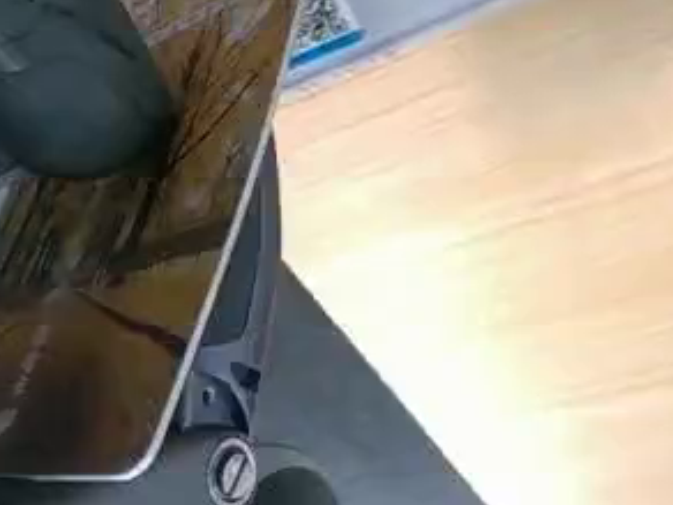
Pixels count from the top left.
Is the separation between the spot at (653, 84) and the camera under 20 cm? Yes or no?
No.

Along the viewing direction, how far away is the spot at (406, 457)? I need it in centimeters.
248.2 cm.

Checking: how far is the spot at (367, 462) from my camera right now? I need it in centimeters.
247.4 cm.

